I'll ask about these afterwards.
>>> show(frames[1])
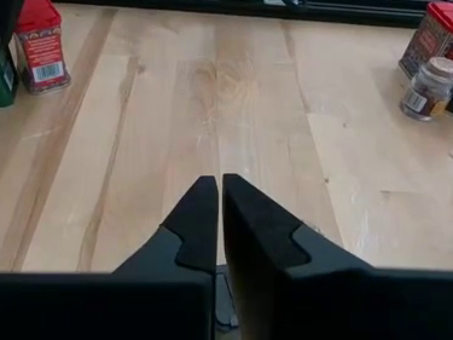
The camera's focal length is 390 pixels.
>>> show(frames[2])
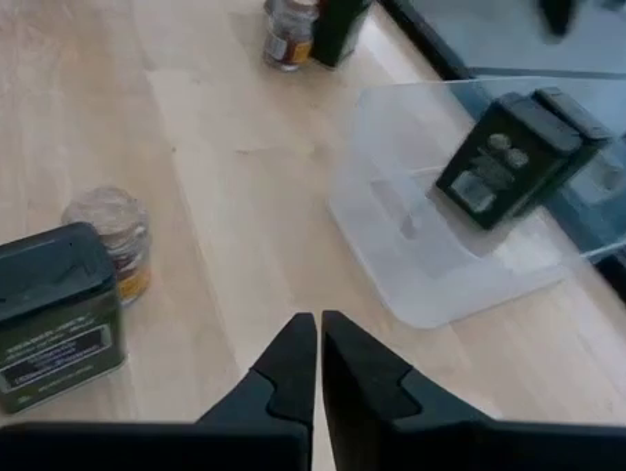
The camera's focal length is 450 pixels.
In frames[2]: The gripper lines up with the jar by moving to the left.
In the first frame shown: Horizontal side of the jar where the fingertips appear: left
